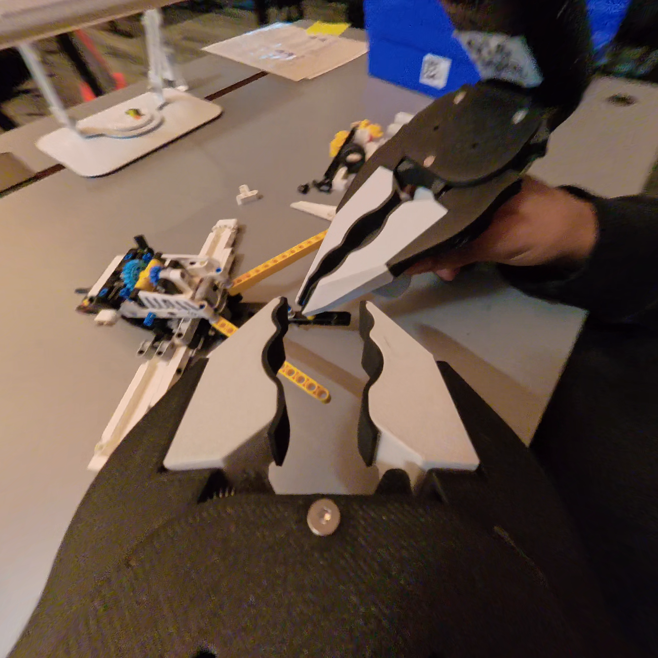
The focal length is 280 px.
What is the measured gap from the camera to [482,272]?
25.1cm

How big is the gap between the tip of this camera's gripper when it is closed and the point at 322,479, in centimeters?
10.8

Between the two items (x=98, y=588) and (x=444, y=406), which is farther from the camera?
(x=444, y=406)

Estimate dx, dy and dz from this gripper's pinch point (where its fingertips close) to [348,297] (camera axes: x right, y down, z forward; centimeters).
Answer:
(1.2, -0.5, 1.9)

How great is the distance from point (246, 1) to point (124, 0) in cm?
488.7

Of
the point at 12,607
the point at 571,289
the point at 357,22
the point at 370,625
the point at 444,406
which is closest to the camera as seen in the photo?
the point at 370,625

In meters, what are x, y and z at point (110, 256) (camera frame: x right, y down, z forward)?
(-0.219, -0.072, 0.276)

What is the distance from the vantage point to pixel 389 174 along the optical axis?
17.0 cm

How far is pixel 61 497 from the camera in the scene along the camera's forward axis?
170 millimetres

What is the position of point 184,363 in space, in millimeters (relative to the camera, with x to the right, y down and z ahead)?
(-108, 26, 207)

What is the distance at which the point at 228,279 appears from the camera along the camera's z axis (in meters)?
0.20

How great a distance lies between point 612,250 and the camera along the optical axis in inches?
7.47

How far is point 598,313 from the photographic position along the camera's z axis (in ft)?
0.73

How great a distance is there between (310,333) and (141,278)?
0.12m

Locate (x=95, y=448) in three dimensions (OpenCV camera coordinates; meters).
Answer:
(-0.150, 0.077, 0.178)

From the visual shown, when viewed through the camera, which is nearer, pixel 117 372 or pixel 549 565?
pixel 549 565

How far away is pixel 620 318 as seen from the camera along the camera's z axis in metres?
0.22

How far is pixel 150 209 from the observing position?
312 millimetres

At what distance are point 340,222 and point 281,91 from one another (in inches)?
17.30

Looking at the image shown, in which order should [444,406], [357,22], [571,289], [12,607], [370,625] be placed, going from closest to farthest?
[370,625] → [444,406] → [12,607] → [571,289] → [357,22]

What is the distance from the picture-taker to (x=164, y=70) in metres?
0.45

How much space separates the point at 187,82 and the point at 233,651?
70.5 cm

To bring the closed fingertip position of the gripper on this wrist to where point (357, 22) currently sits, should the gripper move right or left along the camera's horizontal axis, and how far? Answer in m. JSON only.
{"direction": "right", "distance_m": 0.191}

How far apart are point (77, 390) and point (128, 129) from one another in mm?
386

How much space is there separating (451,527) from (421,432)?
0.02 meters

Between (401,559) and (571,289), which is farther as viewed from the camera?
(571,289)

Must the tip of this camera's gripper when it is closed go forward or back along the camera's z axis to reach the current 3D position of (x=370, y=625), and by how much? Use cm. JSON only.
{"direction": "back", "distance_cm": 11.4}
